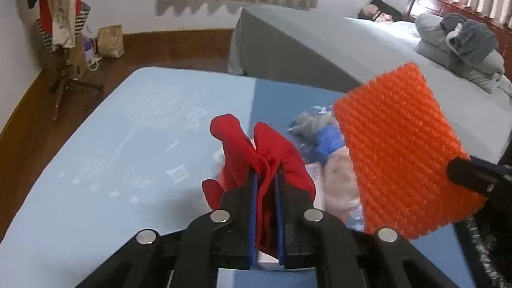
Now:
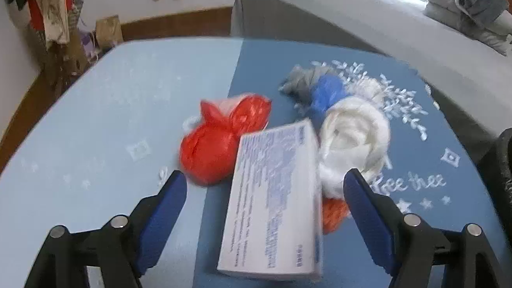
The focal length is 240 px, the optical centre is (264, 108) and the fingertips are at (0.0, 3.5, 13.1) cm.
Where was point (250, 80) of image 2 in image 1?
[264, 119]
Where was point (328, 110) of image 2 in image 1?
[330, 155]
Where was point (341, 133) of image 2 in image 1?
[339, 172]
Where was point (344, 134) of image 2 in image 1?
[341, 173]
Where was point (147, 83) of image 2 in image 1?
[174, 113]
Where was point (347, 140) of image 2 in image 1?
[343, 177]
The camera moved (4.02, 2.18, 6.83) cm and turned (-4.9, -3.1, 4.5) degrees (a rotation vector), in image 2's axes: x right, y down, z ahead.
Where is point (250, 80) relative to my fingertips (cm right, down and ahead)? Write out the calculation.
Match in image 1: (264, 119)
Lens distortion: small
Without the rotation = (264, 119) rotated by (4.9, 3.1, -4.5) degrees = (277, 98)
Parallax in x = 277 - 250 = 27 px
Pixels from centre = 277 - 264 = 13 px
Depth = (focal length * move right - pixels from centre * move ahead) / parallax = (240 * 4.02 - 13 * 6.83) / 27 = (964.8 - 88.79) / 27 = 876.01 / 27 = 32.4 cm
Right of the camera = (x - centre x) * depth / focal length = (250 - 264) * 32.4 / 240 = -1.9 cm
Down from the camera = (y - centre y) * depth / focal length = (80 - 108) * 32.4 / 240 = -3.8 cm
From the fingertips = (right, down, depth) - fingertips = (-1.9, -3.8, 32.4) - (0.0, 3.5, 13.1) = (-1.9, -7.3, 19.3) cm
Is that point where the fingertips would close? no
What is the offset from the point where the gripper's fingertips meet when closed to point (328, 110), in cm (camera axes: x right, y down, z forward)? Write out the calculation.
Match in image 1: (330, 155)
Lens distortion: too large to triangulate
Depth ≈ 18.8 cm
Right of the camera = (x - centre x) * depth / focal length = (328 - 264) * 18.8 / 240 = 5.0 cm
Down from the camera = (y - centre y) * depth / focal length = (110 - 108) * 18.8 / 240 = 0.2 cm
From the fingertips = (right, down, depth) - fingertips = (5.0, 0.2, 18.8) - (0.0, 3.5, 13.1) = (5.0, -3.3, 5.7) cm
Is that point where the fingertips would close? no
